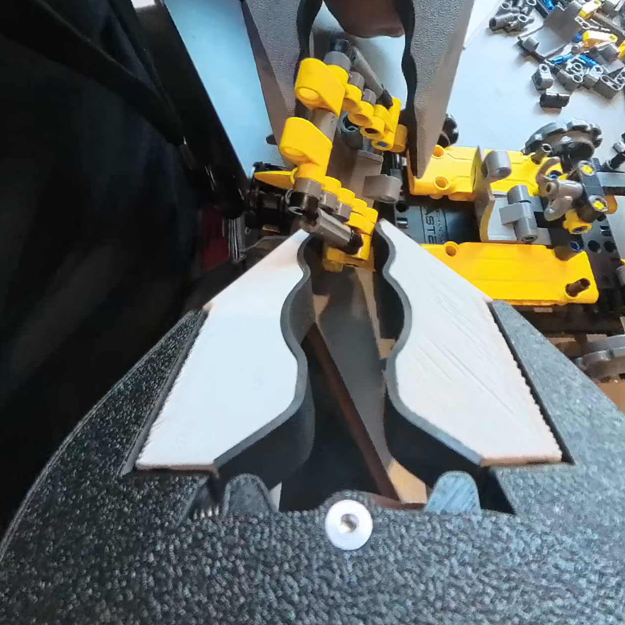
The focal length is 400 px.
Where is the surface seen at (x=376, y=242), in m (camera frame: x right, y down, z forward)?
(0.021, -0.023, 0.125)

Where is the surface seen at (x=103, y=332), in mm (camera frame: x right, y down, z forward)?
(-91, 7, 193)

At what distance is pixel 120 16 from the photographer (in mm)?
164

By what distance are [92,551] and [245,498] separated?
0.02 m

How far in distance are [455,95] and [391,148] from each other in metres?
0.13

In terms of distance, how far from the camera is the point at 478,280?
151 mm

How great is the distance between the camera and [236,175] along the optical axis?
212 mm

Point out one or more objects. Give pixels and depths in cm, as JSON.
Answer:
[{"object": "yellow panel", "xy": [443, 176], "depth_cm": 16.2}]

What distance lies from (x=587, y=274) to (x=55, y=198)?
0.652 ft

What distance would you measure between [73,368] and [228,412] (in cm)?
13.4

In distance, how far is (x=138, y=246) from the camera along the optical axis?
0.20 m

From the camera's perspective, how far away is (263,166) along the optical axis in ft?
0.54

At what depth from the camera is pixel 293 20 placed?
134 millimetres

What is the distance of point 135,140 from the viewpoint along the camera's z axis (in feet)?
0.63

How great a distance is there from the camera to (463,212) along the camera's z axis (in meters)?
0.17
